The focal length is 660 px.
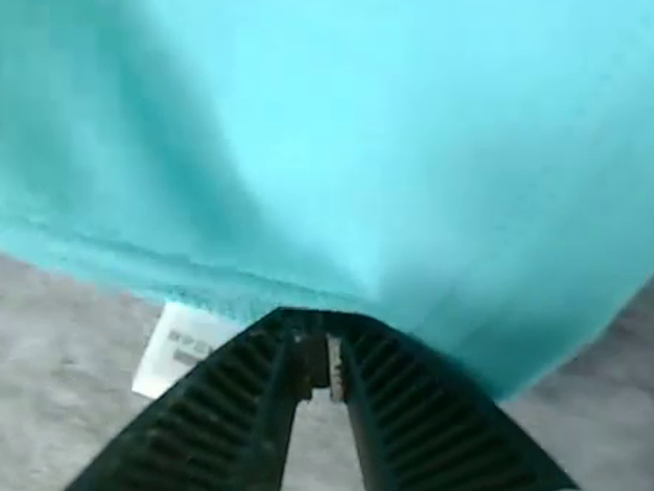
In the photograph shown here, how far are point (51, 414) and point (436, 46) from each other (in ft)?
0.42

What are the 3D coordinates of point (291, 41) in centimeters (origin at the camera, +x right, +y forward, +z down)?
(-0.6, 11.1, -3.4)

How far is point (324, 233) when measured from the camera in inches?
4.98

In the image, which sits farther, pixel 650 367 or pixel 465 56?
pixel 650 367

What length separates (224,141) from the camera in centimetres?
12.2

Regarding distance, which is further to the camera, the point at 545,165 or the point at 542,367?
the point at 542,367

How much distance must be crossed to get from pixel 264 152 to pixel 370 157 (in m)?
0.02

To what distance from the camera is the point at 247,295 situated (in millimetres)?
134

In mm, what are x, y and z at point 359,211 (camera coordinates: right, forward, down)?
(6, 123, -6)

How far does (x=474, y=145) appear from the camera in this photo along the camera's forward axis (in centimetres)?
11.2

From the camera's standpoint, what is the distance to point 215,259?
0.438ft

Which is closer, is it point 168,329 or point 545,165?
point 545,165

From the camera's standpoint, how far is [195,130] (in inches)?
4.80

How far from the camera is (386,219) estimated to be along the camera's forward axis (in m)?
0.12

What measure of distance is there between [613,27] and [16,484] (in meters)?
0.18

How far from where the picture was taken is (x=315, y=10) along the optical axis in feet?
0.35

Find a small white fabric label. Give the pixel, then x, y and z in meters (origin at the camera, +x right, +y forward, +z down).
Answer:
(182, 352), at (-0.031, 0.145, 0.023)

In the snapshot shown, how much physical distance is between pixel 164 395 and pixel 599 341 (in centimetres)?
8.1
